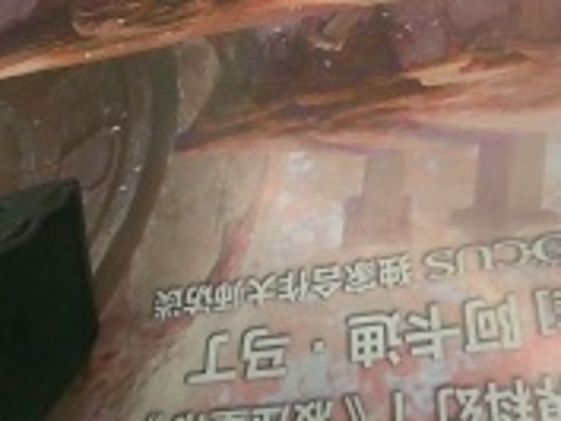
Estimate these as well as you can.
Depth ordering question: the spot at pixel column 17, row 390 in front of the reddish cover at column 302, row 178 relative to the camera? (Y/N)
Y.

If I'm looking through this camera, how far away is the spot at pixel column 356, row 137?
0.099 meters.

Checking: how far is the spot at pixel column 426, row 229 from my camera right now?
0.088 meters.

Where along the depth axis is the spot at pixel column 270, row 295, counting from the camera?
0.092 meters.

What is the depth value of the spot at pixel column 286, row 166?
0.101 meters.

